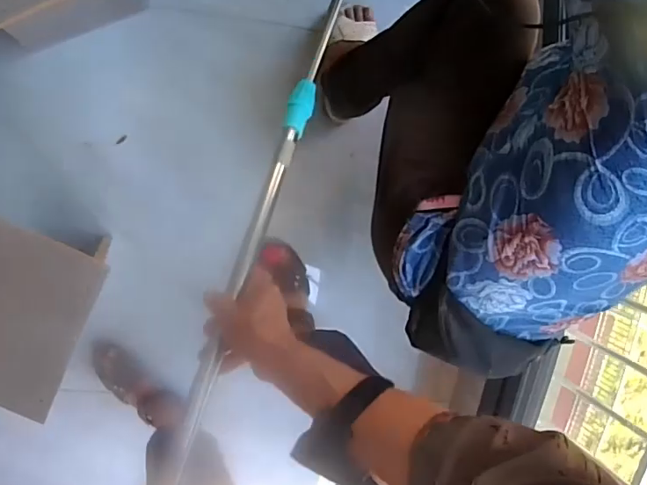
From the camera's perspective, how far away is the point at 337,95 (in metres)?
0.970

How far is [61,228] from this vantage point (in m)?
0.914

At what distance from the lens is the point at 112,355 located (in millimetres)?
997

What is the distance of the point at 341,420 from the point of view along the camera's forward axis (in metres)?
0.415

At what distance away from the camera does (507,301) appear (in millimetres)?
661

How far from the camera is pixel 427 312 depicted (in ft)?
2.388

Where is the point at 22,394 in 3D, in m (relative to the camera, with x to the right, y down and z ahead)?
(-0.406, 0.202, 0.633)

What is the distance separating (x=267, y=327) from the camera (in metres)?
0.462

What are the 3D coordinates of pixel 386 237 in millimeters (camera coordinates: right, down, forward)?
(84, -8, 719)

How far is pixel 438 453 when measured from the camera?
1.134 feet

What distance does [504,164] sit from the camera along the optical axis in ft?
1.981
